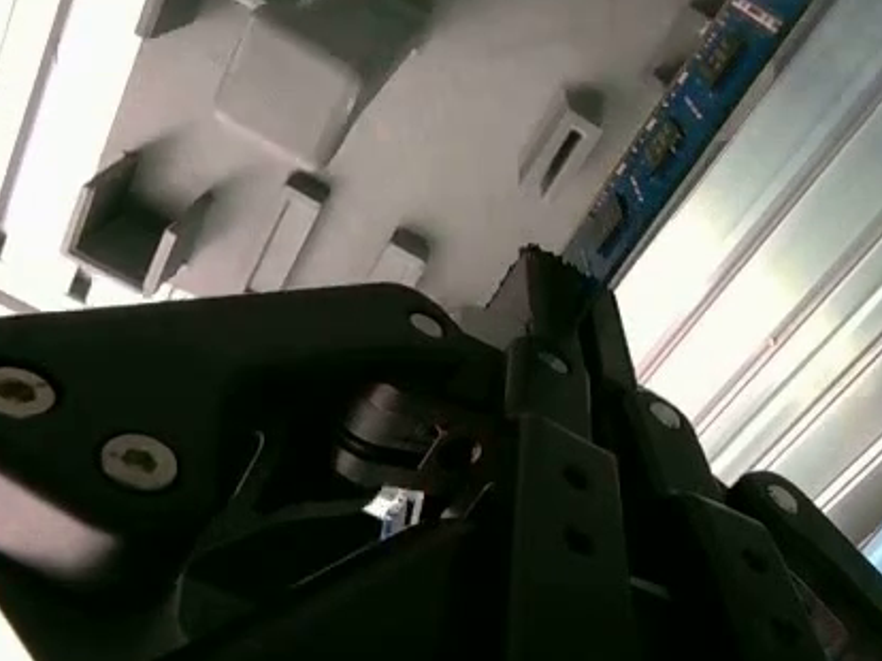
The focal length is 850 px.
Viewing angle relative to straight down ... 29°
